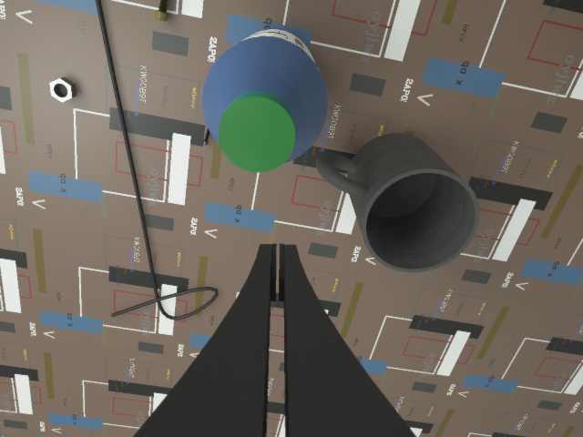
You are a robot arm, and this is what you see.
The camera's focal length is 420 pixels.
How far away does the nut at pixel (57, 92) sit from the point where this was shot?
It's about 33.2 cm away.

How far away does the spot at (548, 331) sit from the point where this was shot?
It's about 44.8 cm away.

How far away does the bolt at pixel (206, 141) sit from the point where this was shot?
It's about 35.1 cm away.

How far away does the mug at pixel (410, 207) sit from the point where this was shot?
It's about 37.8 cm away.

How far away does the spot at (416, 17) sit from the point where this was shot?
It's about 31.3 cm away.

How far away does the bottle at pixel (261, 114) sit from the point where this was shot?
It's about 15.8 cm away.

